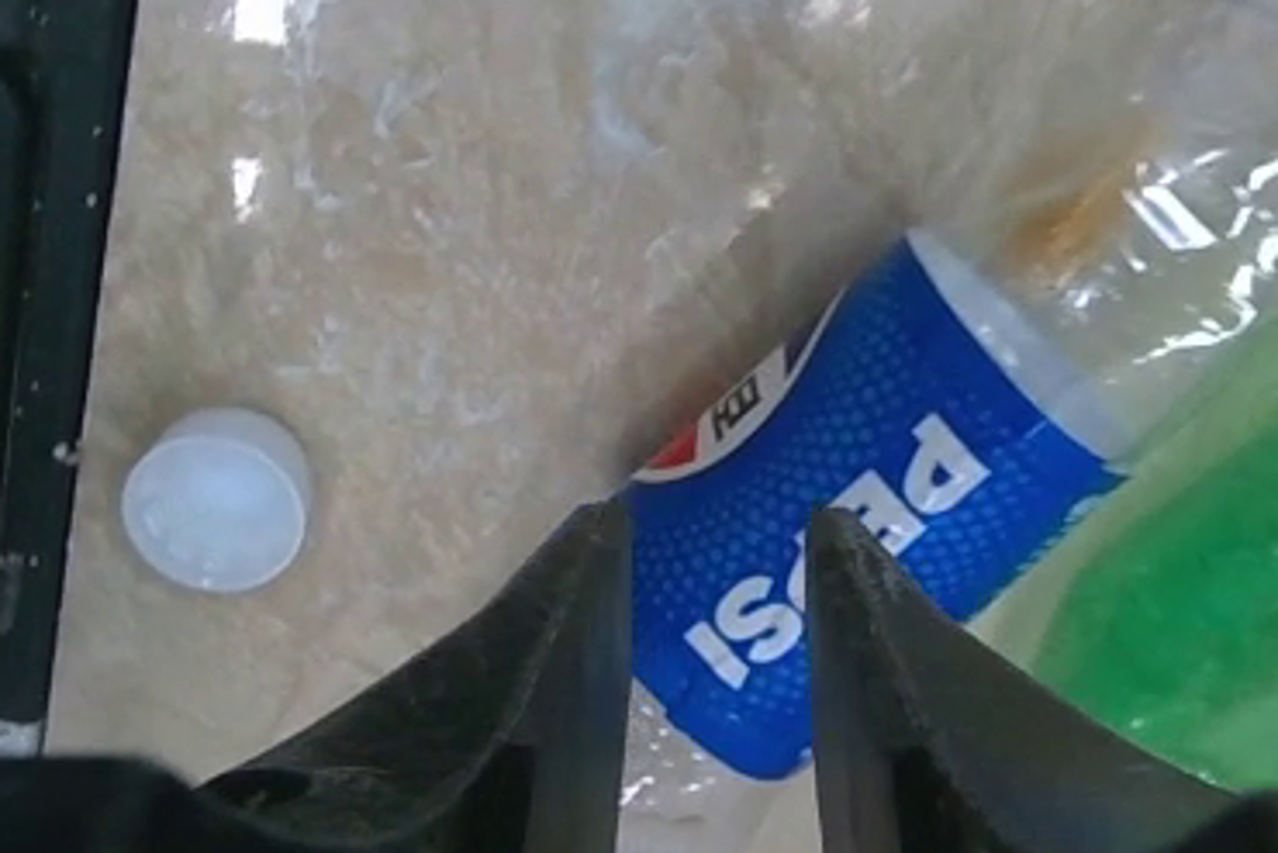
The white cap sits 0.23 metres from the camera.
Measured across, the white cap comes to 0.03 metres.
